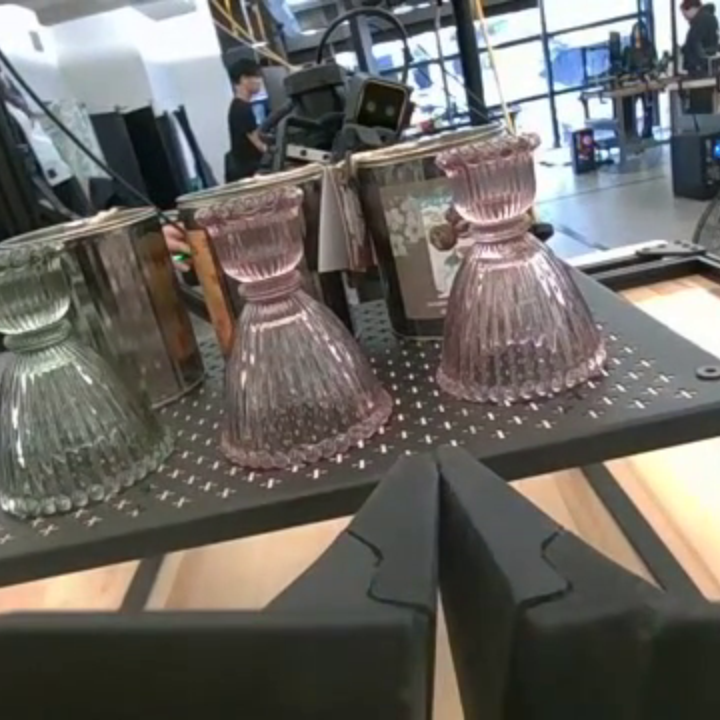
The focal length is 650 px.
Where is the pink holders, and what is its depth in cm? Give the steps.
Pixel: (273, 329)
Opposite edges: (247, 194), (316, 461)
Span in pixels = √((316 − 247)² + (461 − 194)²) = 276 px
Actual span ≈ 9.7 cm
Distance = focal length × actual span / span in pixels = 650 × 9.7 / 276 = 22.8 cm
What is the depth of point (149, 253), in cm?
31.9
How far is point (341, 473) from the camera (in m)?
0.223
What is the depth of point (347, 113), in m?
0.588
